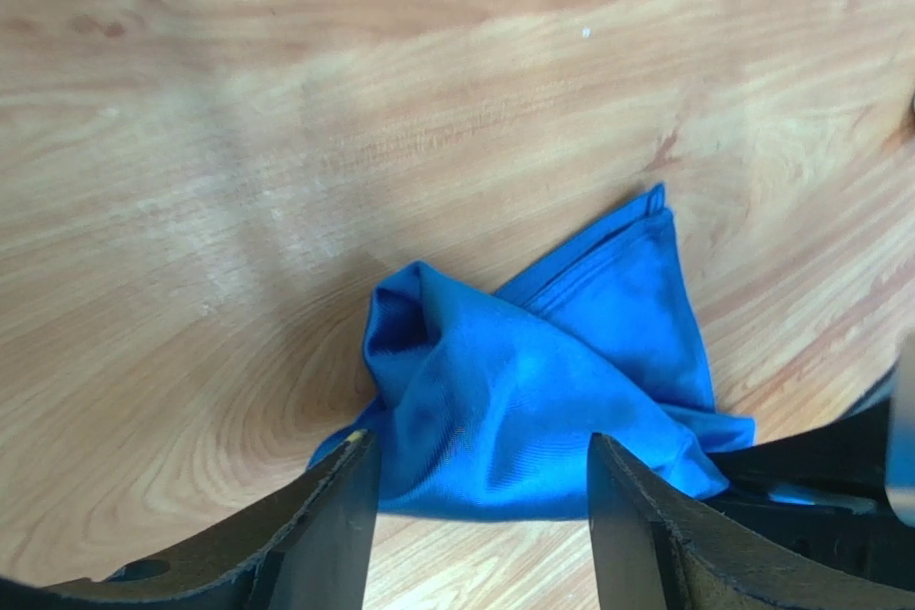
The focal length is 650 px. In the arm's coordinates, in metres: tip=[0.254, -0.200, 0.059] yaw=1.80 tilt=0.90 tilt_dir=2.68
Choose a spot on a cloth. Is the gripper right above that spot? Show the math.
Cloth: pixel (560, 359)
Spot straight below the gripper: (425, 423)
Gap right in the image ~ 0.053 m
Gap up in the image ~ 0.010 m
Image right, in the arm's axes = (cos(yaw), sin(yaw)) = (cos(1.80), sin(1.80)) = (-0.227, 0.974)
Image up, in the arm's axes = (-sin(yaw), cos(yaw)) = (-0.974, -0.227)
Move = gap right * image right + gap up * image up = 0.053 * (-0.227, 0.974) + 0.010 * (-0.974, -0.227) = (-0.022, 0.049) m
Target = tip + move = (0.254, -0.200) + (-0.022, 0.049) = (0.232, -0.151) m
Length of the move = sqrt((-0.022)**2 + 0.049**2) = 0.054 m
Lined up (within 0.02 m)? 0.054 >= 0.02, so no
